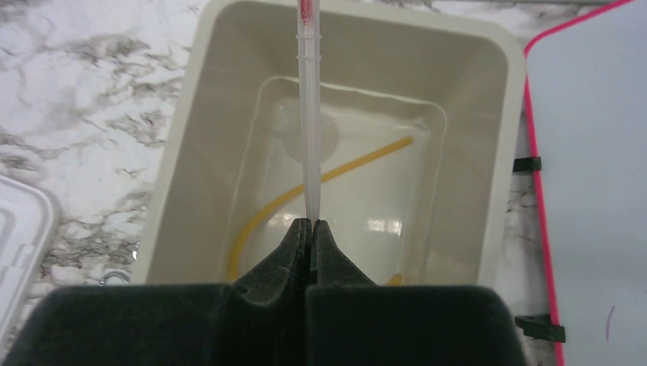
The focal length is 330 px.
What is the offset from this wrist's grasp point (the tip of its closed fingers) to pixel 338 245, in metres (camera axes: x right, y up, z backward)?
(0.018, -0.043, -0.188)

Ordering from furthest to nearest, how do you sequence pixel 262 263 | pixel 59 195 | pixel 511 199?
pixel 59 195 → pixel 511 199 → pixel 262 263

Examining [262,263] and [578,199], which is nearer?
[262,263]

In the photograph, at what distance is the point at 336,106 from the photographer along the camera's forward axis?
0.348 metres

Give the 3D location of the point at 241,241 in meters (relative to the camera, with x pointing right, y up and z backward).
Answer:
(-0.083, -0.056, -0.327)

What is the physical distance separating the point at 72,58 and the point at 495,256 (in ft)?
1.570

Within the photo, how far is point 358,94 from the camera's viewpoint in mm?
317

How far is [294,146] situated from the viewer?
352mm

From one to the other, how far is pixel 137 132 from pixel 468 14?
390 mm

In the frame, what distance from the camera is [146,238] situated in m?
0.205

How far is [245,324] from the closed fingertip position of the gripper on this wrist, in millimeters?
108

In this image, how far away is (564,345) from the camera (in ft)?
0.928

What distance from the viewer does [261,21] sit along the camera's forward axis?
23.6 cm

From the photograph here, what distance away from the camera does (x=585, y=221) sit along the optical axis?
0.917 feet

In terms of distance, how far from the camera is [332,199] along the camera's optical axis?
34.3 cm

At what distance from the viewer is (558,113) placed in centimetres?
30.2

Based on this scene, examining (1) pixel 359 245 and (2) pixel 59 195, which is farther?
(2) pixel 59 195

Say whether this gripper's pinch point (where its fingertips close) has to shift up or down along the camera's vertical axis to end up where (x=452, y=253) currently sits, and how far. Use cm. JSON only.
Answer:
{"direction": "down", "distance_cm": 3.1}

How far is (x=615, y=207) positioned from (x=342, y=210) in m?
0.232

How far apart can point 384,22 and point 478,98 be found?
0.282ft

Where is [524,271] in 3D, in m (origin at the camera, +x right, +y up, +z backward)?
(0.198, -0.086, -0.326)

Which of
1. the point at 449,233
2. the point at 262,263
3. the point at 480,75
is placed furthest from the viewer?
the point at 449,233

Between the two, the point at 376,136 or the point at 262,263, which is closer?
the point at 262,263

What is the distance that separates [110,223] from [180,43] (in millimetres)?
217

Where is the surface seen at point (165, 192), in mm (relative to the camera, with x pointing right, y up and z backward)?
(-100, -5, -206)

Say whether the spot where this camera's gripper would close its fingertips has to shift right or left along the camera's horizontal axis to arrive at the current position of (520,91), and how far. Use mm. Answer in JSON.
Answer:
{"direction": "right", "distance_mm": 126}

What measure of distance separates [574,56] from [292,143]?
10.91 inches
